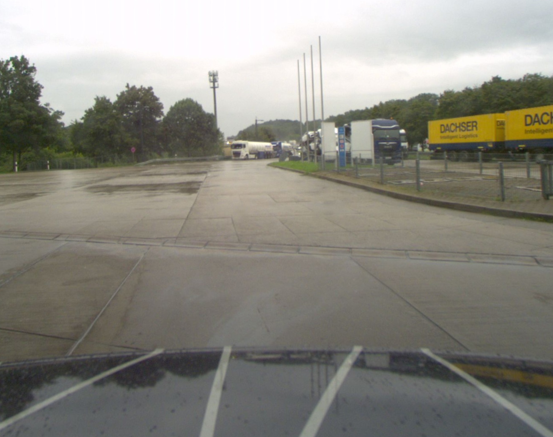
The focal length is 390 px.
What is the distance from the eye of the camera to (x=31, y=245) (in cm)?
687

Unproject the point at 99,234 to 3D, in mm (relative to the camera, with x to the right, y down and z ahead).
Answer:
(-3716, 350, 7741)

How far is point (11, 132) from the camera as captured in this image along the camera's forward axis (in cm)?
3659

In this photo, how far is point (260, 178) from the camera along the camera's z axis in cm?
2158

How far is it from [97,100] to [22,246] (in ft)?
180

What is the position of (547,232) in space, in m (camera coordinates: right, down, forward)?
(4.83, 0.18, 7.84)

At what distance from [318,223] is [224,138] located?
62.0m

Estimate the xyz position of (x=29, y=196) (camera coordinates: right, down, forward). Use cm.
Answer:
(-1038, -84, 1501)

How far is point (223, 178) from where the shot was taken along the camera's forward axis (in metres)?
22.3

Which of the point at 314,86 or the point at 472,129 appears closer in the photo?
the point at 314,86

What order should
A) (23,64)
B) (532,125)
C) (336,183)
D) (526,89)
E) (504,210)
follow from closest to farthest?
1. (504,210)
2. (336,183)
3. (532,125)
4. (23,64)
5. (526,89)

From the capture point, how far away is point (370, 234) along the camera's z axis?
7.64m

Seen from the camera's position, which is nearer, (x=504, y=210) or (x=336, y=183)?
(x=504, y=210)

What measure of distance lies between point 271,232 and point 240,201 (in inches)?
190

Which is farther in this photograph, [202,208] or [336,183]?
[336,183]

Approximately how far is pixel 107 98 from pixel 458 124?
4417cm

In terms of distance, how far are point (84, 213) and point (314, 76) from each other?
24.8 meters

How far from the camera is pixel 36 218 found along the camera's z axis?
9586 mm

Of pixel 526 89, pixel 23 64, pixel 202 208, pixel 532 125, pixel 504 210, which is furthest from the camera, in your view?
pixel 526 89

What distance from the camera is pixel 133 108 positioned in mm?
53960

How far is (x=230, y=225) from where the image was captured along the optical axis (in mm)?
8591

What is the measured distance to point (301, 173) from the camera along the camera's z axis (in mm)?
24873

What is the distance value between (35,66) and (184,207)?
4121cm
